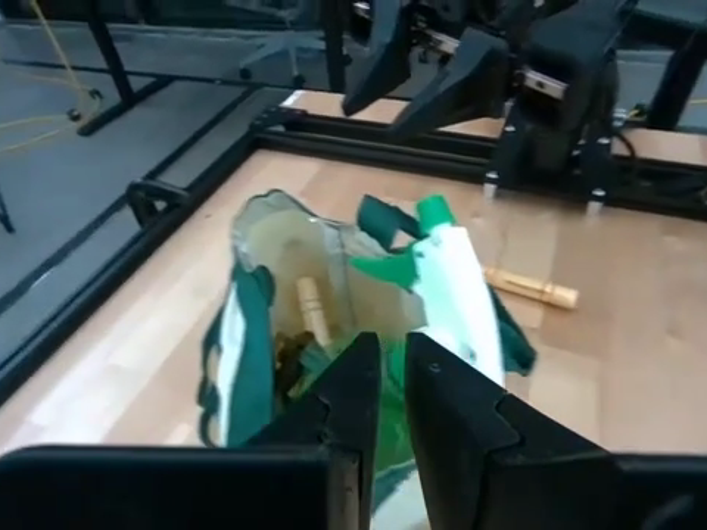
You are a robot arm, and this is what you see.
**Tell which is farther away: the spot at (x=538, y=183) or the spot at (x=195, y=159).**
The spot at (x=195, y=159)

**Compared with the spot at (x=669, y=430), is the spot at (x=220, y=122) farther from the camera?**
Yes

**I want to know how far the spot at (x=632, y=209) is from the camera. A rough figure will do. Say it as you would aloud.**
Nineteen inches

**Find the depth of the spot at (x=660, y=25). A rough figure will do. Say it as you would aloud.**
Twenty-nine inches

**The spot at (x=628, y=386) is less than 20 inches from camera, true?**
Yes

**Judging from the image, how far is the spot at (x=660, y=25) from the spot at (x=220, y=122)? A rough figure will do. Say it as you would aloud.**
Eighty-six inches

